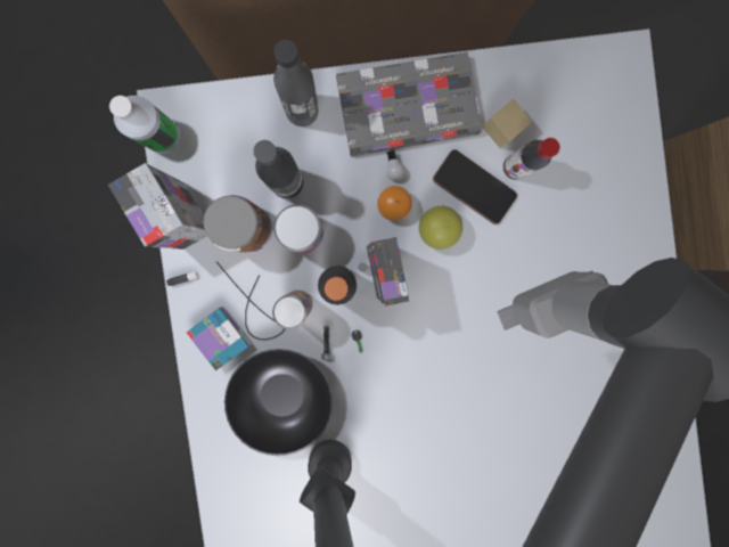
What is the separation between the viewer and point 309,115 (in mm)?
784

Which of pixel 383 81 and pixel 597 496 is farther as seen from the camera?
pixel 383 81

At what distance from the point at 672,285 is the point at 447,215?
20.78 inches

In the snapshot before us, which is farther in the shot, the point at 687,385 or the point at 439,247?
the point at 439,247

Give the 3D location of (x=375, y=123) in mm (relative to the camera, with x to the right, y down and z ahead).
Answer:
(19, -263, 815)

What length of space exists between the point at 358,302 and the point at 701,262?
1.50 m

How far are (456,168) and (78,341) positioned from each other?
1.57 m

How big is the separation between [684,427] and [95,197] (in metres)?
1.90

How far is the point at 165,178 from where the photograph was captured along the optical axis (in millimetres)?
719

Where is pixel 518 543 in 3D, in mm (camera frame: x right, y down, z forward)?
(288, 503, 866)

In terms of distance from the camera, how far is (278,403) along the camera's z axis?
0.84m

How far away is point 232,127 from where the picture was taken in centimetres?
82.7

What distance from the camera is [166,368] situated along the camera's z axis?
5.693ft

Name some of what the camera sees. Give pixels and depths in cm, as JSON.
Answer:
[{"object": "bottle", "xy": [295, 86], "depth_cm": 66.8}, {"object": "phone", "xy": [475, 187], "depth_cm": 84.0}, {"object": "cube", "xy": [507, 123], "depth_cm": 79.6}]

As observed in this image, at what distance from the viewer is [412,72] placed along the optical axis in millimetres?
815

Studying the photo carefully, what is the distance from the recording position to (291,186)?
735 mm

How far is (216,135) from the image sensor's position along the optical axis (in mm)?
826

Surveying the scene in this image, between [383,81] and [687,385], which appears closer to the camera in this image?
[687,385]
